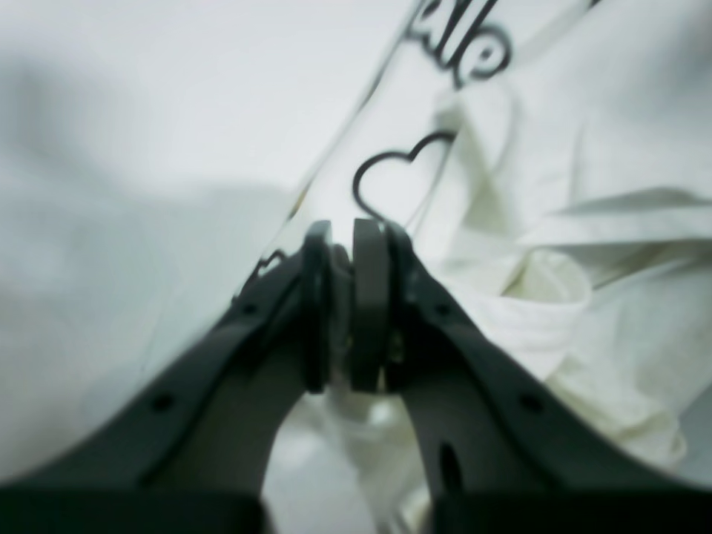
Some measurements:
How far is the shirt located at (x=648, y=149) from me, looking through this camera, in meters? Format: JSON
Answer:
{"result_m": 0.138}
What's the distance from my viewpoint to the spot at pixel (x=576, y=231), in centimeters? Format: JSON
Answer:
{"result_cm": 14.8}
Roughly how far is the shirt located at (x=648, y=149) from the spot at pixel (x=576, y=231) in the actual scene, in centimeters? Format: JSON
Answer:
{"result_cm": 3.5}
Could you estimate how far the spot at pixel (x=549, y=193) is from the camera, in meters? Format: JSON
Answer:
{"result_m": 0.144}
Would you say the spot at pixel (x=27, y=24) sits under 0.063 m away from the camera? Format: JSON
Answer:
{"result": false}
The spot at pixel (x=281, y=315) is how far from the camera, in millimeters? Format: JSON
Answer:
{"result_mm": 86}
